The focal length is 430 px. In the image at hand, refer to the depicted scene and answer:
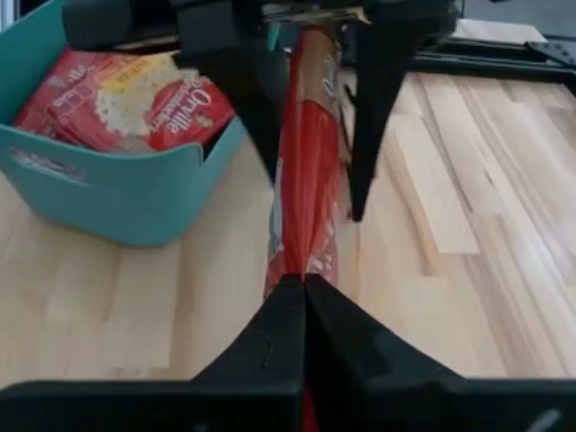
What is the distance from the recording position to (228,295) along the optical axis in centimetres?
32.7

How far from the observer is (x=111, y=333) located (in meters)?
0.293

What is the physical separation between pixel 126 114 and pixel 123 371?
0.598 feet

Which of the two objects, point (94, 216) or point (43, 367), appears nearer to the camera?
point (43, 367)

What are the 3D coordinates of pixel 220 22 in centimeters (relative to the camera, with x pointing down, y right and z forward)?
(-6.5, -2.3, 14.1)

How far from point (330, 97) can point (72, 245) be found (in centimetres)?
27.7

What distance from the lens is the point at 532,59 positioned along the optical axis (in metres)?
0.635

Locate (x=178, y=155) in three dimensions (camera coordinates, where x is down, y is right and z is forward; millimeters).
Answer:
(-39, -69, 265)

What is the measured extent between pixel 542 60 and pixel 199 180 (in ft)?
1.893

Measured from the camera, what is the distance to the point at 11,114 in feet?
1.088

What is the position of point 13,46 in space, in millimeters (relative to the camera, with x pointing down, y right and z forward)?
(-135, -218, 322)

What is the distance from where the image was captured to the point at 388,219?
40.5 centimetres

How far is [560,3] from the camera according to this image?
118.94 inches

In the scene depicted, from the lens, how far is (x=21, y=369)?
0.268 m

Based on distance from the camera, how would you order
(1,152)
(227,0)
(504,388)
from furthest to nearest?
(1,152) > (227,0) > (504,388)

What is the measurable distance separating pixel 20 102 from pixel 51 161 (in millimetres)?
121

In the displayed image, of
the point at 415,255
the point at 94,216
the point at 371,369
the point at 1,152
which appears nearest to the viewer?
the point at 371,369

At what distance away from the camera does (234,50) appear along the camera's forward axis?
5.58 inches

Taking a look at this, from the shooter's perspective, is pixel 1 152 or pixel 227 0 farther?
pixel 1 152

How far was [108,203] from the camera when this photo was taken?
291 mm

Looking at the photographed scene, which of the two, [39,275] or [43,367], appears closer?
[43,367]

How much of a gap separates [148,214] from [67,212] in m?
0.070

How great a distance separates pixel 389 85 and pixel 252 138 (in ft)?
0.179
